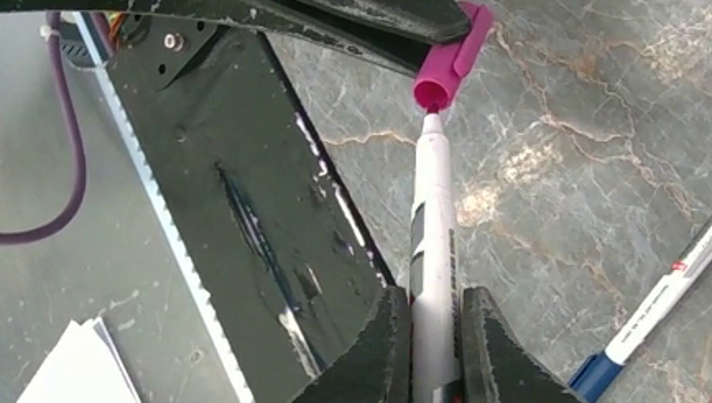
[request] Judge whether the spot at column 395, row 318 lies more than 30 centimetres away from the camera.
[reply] No
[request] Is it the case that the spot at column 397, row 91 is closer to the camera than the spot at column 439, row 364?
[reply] No
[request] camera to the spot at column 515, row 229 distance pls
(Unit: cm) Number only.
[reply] 31
